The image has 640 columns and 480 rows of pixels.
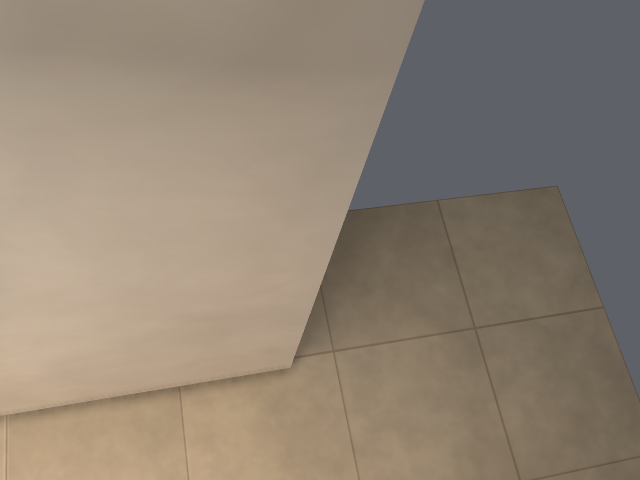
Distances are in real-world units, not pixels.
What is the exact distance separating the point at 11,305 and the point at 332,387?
1.14 meters

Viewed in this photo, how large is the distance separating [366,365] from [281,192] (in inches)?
49.84

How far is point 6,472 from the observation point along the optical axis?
67.57 inches

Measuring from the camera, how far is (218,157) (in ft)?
2.30

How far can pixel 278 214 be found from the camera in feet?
2.87

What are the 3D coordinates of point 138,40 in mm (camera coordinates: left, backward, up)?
(154, -509, 169)

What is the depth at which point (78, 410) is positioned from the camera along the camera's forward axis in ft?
5.92

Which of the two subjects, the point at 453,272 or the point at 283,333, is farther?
the point at 453,272

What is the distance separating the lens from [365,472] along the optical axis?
183.4cm

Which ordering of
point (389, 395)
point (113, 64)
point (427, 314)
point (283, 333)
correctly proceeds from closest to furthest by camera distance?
point (113, 64), point (283, 333), point (389, 395), point (427, 314)

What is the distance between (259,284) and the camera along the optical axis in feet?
3.73

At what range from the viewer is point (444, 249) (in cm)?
217.4

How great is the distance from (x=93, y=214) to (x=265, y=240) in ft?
0.90

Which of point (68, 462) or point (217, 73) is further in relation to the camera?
point (68, 462)

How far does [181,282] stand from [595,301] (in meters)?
1.67

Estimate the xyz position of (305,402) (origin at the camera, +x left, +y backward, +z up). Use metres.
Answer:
(0.046, -1.897, -0.512)

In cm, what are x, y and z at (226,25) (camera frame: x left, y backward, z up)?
(8.0, -51.3, 18.3)

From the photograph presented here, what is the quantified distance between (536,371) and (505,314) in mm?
213

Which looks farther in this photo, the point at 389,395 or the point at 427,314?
the point at 427,314

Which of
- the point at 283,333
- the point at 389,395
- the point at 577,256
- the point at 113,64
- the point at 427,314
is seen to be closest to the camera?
the point at 113,64

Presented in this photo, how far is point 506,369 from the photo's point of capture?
2.02m

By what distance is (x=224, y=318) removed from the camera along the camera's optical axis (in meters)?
1.30

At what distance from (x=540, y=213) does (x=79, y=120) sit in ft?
6.58
